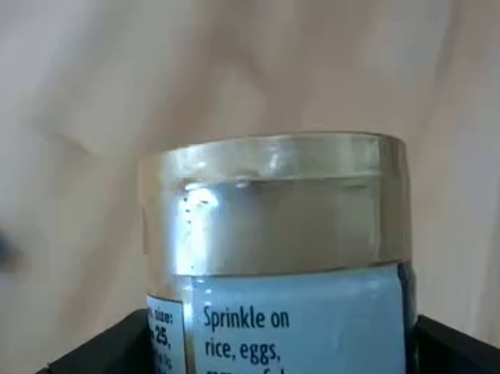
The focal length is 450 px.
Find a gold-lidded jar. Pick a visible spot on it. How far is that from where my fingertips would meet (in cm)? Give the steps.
Where the fingertips would meet: pixel (281, 332), depth ≈ 11.0 cm
Gold-lidded jar: pixel (277, 209), depth ≈ 7.6 cm
Forward = object depth - fingertip depth = 7.6 - 11.0 = -3.4 cm
Right of the fingertips ≈ -0.4 cm
Down from the fingertips ≈ -2.6 cm
Distance = √(forward² + right² + down²) = √((-3.4)² + (-0.4)² + (-2.6)²) = 4.3 cm
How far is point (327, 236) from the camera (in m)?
0.077
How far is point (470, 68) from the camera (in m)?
0.254
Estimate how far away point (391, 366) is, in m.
0.080
